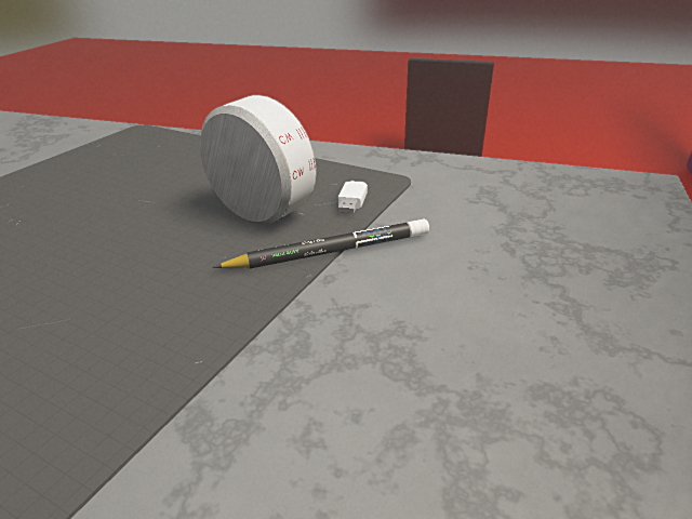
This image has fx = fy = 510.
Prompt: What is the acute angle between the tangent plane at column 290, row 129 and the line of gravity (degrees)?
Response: 42 deg

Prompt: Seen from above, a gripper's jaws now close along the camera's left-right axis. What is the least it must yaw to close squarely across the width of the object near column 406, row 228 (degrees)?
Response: 72 deg

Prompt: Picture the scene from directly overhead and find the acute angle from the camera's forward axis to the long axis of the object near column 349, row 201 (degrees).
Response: 13 deg

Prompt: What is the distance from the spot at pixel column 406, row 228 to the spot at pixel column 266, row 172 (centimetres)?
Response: 9.9cm

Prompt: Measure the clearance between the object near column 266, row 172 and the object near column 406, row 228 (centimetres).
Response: 2.8cm

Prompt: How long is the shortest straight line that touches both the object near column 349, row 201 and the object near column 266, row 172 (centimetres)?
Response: 2.4cm

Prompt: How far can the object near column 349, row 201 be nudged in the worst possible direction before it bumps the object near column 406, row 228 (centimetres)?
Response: 3.5cm

